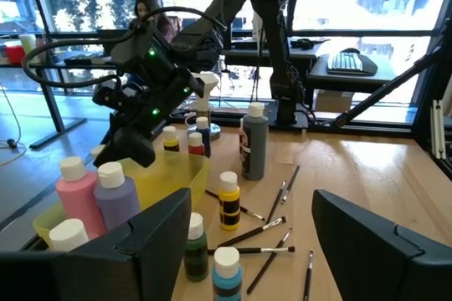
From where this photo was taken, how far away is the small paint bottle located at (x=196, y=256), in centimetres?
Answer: 34.9 cm
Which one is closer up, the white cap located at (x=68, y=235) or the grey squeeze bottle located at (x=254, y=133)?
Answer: the white cap
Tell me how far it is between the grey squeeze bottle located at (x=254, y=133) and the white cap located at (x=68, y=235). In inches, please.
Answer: 14.6 in
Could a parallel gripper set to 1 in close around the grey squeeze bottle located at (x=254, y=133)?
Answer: nope
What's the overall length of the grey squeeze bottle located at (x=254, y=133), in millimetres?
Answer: 165 mm
